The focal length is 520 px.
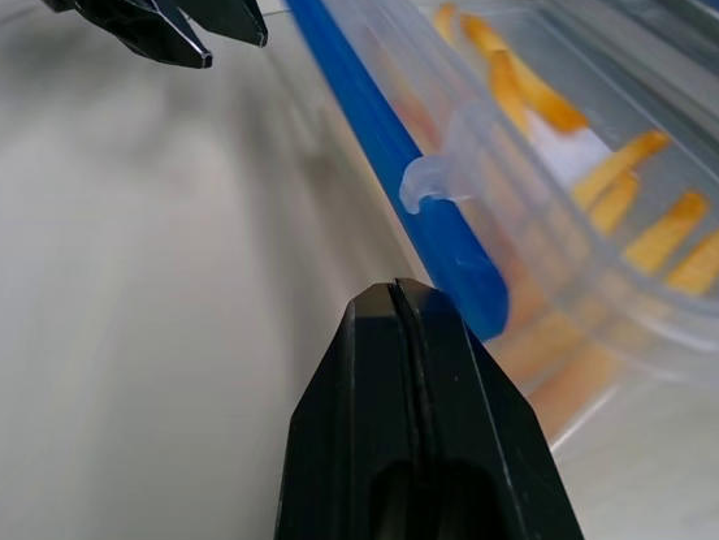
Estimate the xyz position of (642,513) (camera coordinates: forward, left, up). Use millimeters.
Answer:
(124, -68, -59)

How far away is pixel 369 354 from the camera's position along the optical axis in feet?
0.223

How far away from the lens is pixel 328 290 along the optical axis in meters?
0.177

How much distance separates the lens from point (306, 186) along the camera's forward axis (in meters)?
0.207

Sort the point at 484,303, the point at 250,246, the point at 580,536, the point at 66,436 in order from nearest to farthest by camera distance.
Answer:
1. the point at 580,536
2. the point at 484,303
3. the point at 66,436
4. the point at 250,246

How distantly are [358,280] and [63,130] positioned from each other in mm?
151

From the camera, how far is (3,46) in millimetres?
263

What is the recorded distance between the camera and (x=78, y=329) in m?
0.167

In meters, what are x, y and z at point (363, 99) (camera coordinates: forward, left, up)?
(0.135, -0.001, 0.045)

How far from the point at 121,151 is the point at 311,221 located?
0.090 m

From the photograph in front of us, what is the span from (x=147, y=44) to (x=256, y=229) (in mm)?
74

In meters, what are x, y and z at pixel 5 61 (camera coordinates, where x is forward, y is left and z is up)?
(0.255, 0.177, 0.104)

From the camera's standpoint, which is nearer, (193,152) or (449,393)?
(449,393)

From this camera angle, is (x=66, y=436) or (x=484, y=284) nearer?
(x=484, y=284)

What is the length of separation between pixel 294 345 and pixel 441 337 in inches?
3.93

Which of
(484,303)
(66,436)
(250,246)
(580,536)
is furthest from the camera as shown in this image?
(250,246)

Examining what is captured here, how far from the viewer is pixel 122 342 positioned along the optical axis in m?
0.164

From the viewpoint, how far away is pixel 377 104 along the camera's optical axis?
13.3 centimetres

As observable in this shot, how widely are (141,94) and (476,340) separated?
0.741ft

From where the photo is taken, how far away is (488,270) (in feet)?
0.334

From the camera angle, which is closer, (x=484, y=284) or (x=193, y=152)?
(x=484, y=284)

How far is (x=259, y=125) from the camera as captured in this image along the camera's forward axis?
22.9 centimetres
